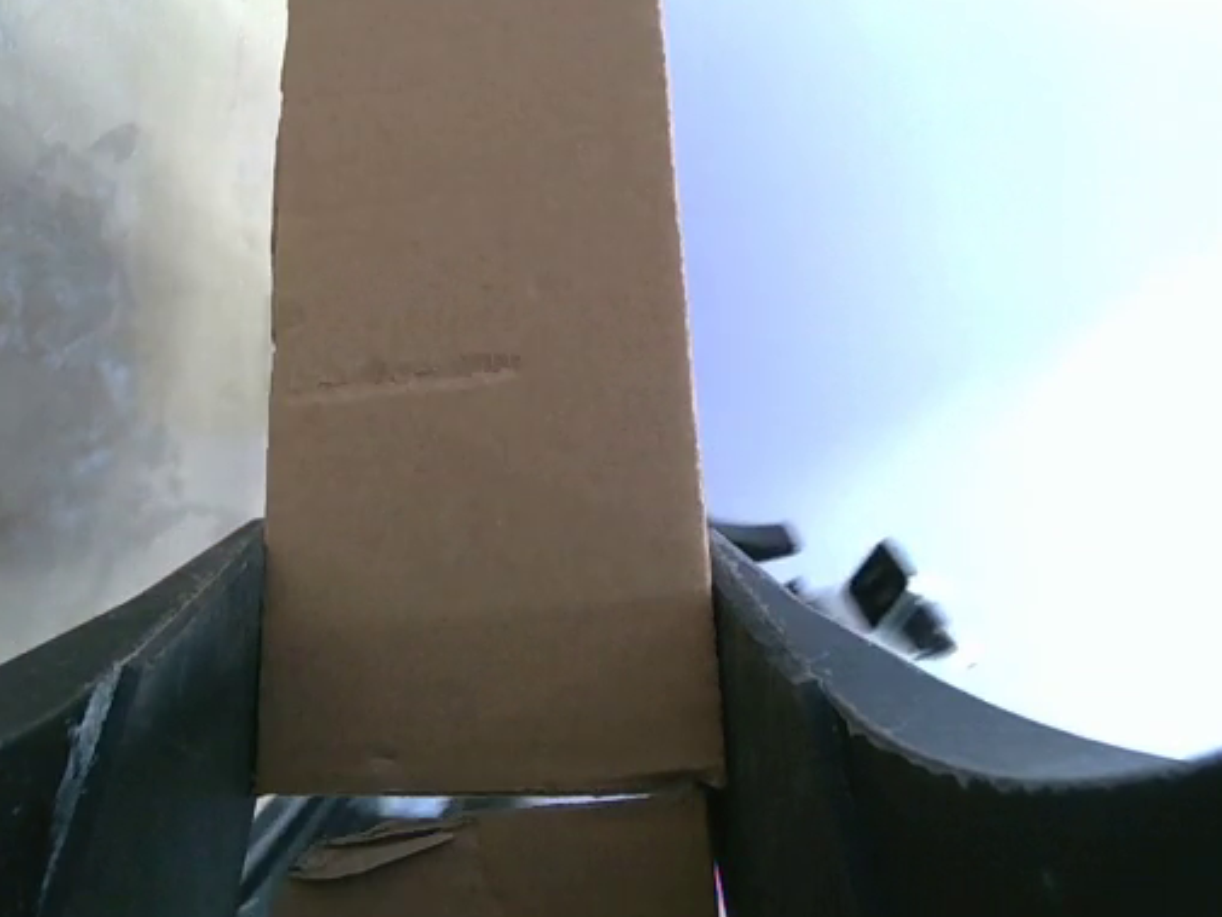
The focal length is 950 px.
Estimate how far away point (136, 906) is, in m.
0.088
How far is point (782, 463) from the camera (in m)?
0.900
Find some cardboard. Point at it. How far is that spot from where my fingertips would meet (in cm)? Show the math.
Where the fingertips would meet: pixel (483, 536), depth ≈ 14.8 cm
Cardboard: pixel (598, 879), depth ≈ 11.1 cm
Forward = object depth - fingertip depth = 11.1 - 14.8 = -3.7 cm
Right of the fingertips ≈ 1.6 cm
Down from the fingertips ≈ 3.5 cm
Distance = sqrt(forward^2 + right^2 + down^2) = sqrt((-3.7)^2 + 1.6^2 + 3.5^2) = 5.3 cm
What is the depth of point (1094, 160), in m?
0.856
